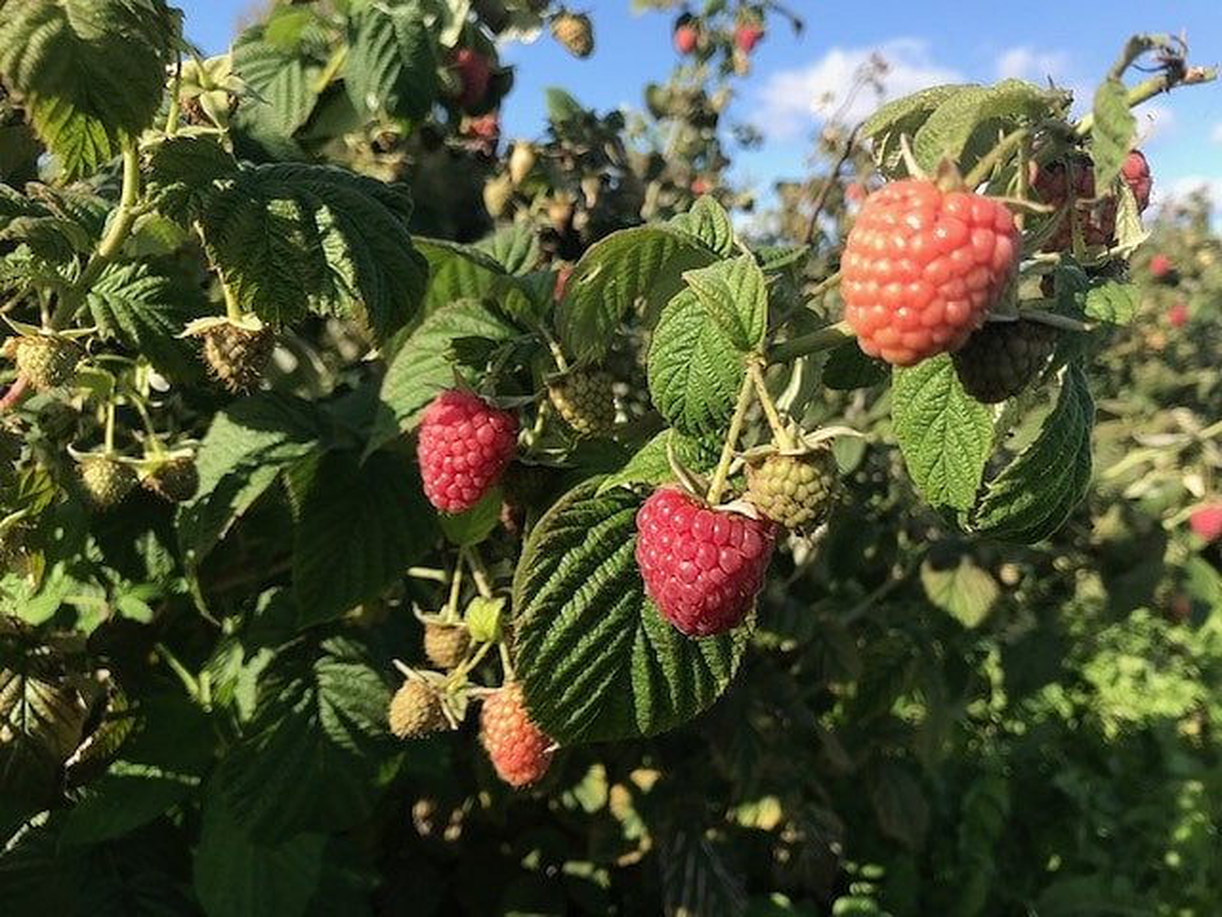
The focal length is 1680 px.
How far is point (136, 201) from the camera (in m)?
0.277
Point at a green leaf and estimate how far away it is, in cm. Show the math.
Pixel: (604, 631)
Opposite edges: (548, 511), (653, 734)
Apparent size = √((653 - 548)² + (734 - 511)²) = 246 px
True size ≈ 3.8 cm
Distance from the camera = focal length · true size / apparent size = 1680 · 3.8 / 246 = 26.0 cm
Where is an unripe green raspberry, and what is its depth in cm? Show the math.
Pixel: (793, 488)
Opposite edges: (747, 493), (837, 480)
Apparent size = √((837 - 747)² + (493 - 480)²) = 91 px
True size ≈ 1.3 cm
Distance from the camera = focal length · true size / apparent size = 1680 · 1.3 / 91 = 24.0 cm
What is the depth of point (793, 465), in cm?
23.5
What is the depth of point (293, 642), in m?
0.364
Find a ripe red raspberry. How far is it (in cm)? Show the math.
Pixel: (925, 268)
Opposite edges: (860, 344), (986, 197)
Apparent size = √((986 - 860)² + (344 - 197)²) = 194 px
True size ≈ 2.5 cm
Distance from the camera = focal length · true size / apparent size = 1680 · 2.5 / 194 = 21.6 cm
